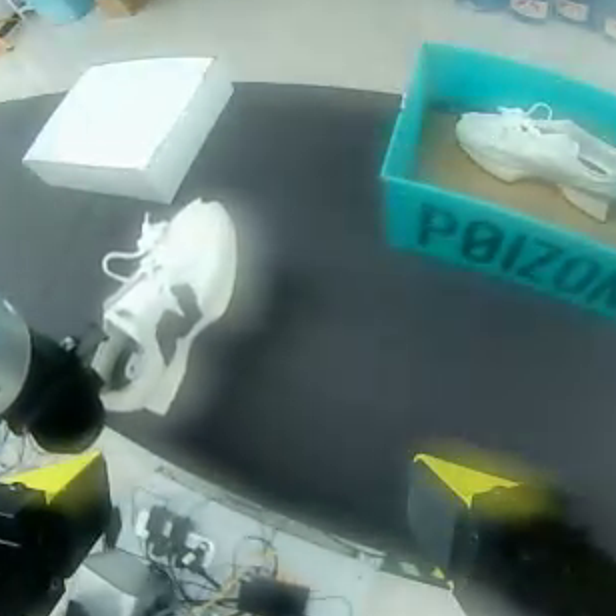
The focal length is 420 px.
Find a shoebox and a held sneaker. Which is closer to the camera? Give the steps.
Shoebox: at (519, 235), depth ≈ 41.8 cm
Held sneaker: at (163, 305), depth ≈ 46.5 cm
Depths: 41.8 < 46.5
Closer: shoebox
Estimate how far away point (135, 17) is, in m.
2.507
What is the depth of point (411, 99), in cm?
50.6
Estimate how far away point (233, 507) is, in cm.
115.3
